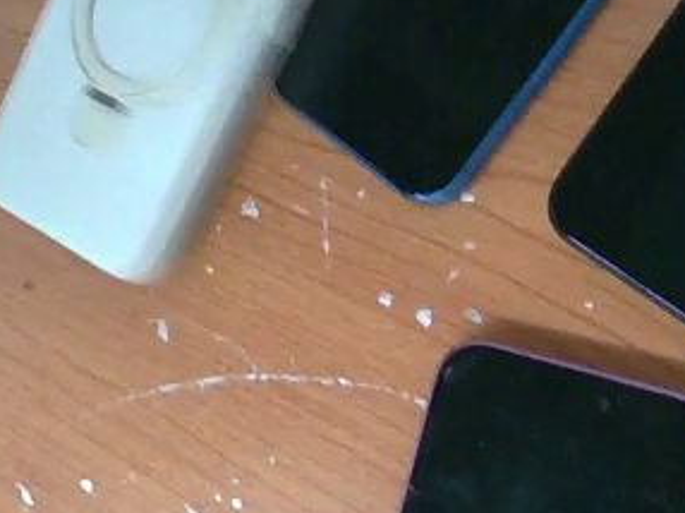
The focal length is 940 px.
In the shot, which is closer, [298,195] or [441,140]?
[441,140]

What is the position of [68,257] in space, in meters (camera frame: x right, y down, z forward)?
(-0.090, 0.001, 0.307)

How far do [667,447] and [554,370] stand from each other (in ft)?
0.102

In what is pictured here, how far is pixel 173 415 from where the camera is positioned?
0.921 feet

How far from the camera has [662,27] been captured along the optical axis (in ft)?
0.751

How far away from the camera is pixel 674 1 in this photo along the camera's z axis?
23.6 cm

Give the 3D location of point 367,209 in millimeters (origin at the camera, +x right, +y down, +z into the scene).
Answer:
(7, -13, 263)

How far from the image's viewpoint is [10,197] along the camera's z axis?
0.300 metres

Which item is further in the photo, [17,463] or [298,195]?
[17,463]

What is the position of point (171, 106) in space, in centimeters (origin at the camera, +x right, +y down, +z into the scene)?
(-5.1, -4.4, 28.1)

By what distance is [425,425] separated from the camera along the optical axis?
0.781 feet

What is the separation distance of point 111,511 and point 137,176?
0.103 m

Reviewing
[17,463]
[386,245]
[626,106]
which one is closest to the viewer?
[626,106]

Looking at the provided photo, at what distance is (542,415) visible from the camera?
224mm

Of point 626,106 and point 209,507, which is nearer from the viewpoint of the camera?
point 626,106

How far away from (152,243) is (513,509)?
5.01 inches

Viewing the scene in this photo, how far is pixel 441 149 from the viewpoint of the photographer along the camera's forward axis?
0.248m

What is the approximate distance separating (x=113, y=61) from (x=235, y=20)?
0.044 metres

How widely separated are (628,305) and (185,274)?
13.1 centimetres

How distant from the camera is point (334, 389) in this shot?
0.259 m

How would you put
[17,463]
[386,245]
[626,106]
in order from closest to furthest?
[626,106], [386,245], [17,463]

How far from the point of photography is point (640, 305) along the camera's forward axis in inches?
8.98
